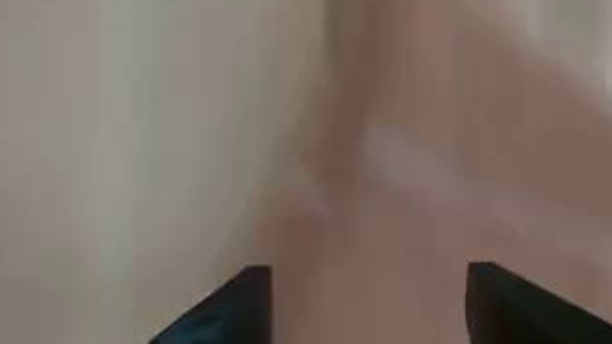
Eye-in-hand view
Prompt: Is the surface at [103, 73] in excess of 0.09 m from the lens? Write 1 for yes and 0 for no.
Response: 1

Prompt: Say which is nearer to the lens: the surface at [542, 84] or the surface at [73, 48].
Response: surface at [73, 48]

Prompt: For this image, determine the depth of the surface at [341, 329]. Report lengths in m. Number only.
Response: 0.182

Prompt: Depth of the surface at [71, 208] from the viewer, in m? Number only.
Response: 0.167

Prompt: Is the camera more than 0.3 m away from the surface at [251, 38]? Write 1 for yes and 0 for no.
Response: 0

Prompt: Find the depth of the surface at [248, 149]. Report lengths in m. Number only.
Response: 0.193

